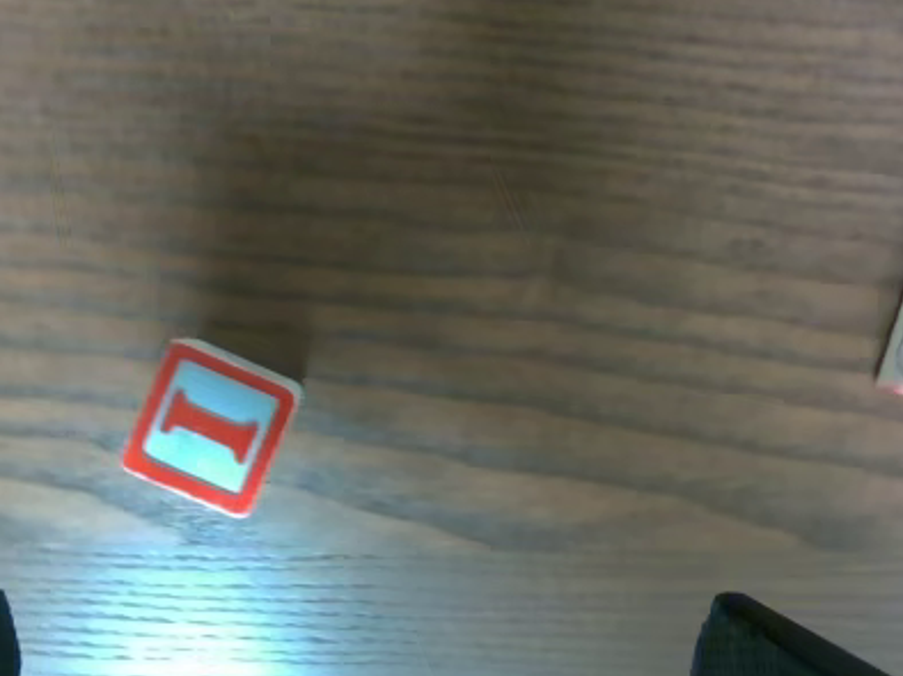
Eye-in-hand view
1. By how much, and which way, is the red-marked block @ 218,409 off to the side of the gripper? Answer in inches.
Left by 1.0 in.
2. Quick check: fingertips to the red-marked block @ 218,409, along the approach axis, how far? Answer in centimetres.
About 6.4 cm.
